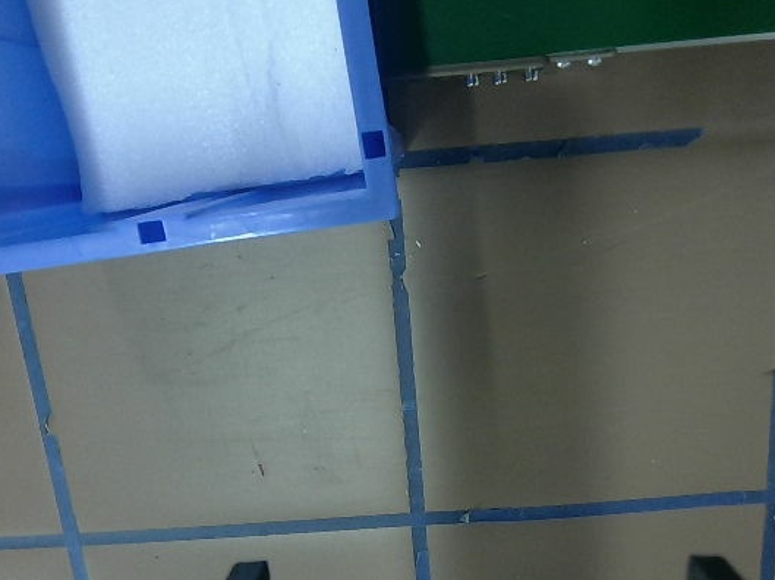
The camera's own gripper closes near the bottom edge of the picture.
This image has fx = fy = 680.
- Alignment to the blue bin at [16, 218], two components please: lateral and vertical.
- Left 21.1 centimeters / up 9.3 centimeters
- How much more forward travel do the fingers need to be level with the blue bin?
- About 18.1 centimeters
